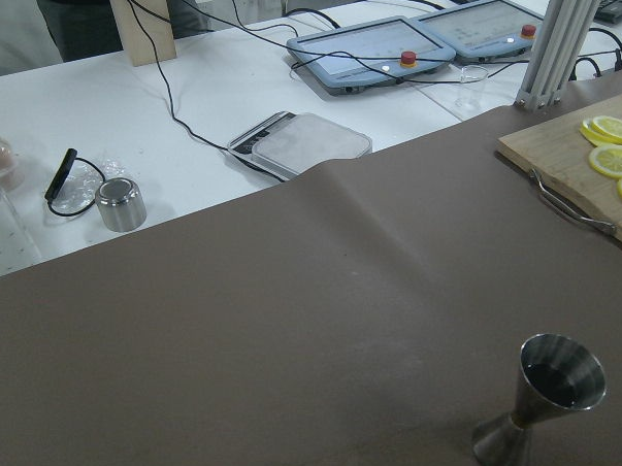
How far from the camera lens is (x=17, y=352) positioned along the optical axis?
1.330ft

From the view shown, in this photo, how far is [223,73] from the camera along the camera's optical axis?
0.976 m

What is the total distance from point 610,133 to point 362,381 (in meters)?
0.457

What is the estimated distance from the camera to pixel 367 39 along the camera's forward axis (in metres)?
1.019

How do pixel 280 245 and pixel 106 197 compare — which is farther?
pixel 106 197

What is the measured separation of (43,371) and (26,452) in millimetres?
66

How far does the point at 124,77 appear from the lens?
0.963 metres

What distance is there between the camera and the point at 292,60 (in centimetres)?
101.7

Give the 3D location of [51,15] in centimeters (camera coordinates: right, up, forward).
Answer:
(-65.0, 54.3, 119.9)

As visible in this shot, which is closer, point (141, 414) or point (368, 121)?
point (141, 414)

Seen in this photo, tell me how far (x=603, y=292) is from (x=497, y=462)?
0.215 metres

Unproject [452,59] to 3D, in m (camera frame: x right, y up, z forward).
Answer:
(0.284, 0.349, 0.962)

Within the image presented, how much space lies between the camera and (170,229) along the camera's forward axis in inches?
20.06

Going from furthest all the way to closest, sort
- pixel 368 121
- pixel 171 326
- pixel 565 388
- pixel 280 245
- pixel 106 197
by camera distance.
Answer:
pixel 368 121 > pixel 106 197 > pixel 280 245 > pixel 171 326 > pixel 565 388

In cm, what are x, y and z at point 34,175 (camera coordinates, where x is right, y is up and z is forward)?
(-42.6, 8.8, 74.0)

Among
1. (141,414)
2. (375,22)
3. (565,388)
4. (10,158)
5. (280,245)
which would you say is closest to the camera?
(565,388)

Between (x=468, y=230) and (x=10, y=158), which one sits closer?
(x=468, y=230)

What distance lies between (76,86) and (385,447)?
2.945 ft

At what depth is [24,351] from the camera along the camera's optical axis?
0.406 m

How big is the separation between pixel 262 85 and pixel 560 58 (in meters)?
0.531

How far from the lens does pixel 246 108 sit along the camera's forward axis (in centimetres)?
88.1

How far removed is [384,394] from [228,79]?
2.484 ft

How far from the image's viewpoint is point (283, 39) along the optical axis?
1.090 m
